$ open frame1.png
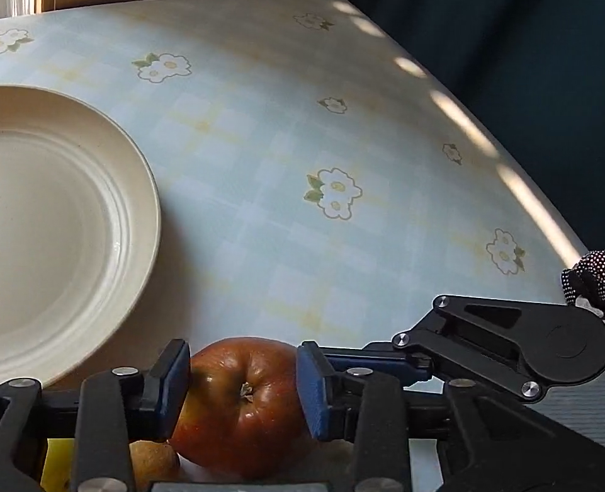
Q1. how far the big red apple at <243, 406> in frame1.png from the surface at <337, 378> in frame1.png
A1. 4.7 cm

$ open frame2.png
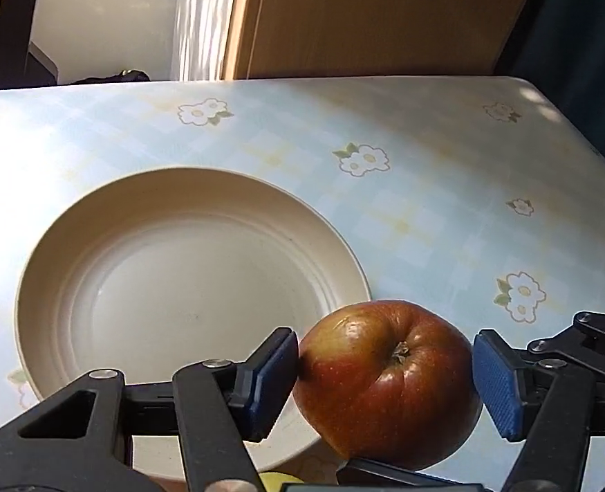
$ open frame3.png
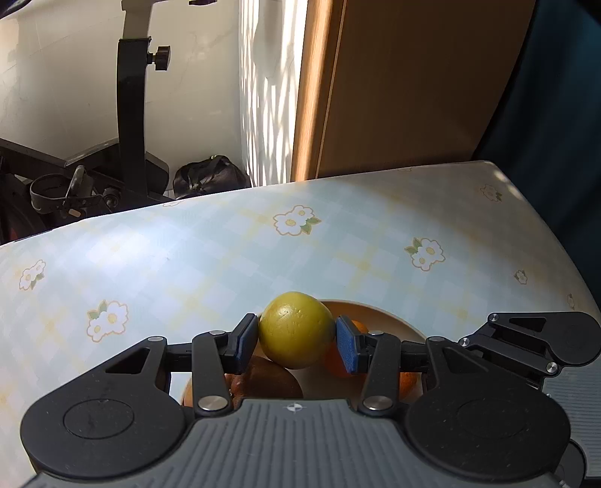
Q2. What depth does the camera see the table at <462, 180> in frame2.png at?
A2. 41.2 cm

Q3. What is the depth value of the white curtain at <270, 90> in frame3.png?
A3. 44.8 cm

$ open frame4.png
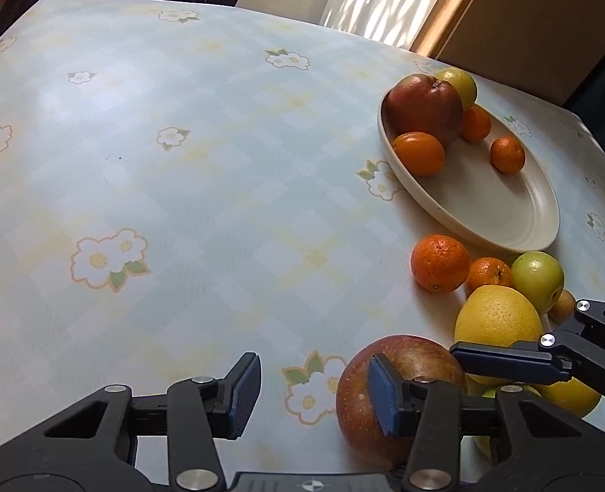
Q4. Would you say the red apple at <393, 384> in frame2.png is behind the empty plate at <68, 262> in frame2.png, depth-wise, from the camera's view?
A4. no

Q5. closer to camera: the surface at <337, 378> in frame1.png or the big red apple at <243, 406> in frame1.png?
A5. the surface at <337, 378> in frame1.png

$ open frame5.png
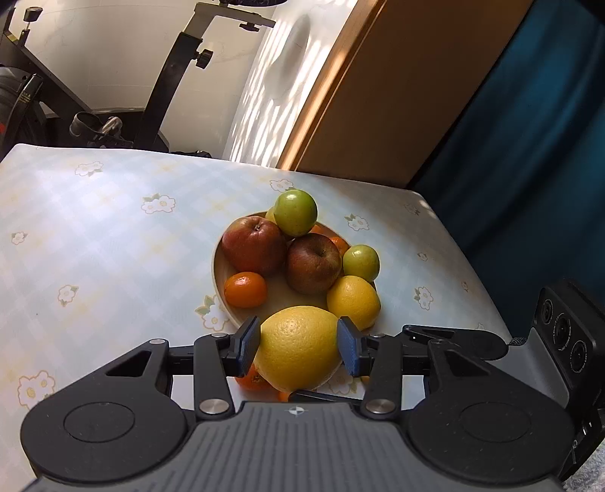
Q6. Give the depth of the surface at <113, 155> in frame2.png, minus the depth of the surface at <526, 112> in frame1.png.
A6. -11.0 cm

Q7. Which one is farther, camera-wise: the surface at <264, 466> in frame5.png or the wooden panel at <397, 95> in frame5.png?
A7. the wooden panel at <397, 95> in frame5.png

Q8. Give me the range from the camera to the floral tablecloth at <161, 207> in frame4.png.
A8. 22.8 cm

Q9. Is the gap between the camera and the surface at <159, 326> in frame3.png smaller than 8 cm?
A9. no

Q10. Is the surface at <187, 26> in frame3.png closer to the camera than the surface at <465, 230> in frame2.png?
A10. no

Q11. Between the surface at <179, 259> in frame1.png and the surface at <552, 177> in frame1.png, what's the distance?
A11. 41.9 cm

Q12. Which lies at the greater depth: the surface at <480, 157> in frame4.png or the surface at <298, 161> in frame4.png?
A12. the surface at <480, 157> in frame4.png

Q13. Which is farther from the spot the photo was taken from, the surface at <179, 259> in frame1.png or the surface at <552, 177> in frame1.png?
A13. the surface at <552, 177> in frame1.png

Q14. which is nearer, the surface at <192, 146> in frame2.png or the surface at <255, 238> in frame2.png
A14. the surface at <255, 238> in frame2.png

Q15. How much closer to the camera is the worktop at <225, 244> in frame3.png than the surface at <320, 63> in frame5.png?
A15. 18.6 cm

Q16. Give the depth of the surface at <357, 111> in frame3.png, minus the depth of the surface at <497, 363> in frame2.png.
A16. 16.5 cm

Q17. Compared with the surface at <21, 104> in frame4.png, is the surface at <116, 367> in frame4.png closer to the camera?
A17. yes

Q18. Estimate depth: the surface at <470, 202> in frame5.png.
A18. 58.9 cm

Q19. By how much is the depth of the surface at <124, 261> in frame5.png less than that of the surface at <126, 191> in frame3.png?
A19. 32.8 cm

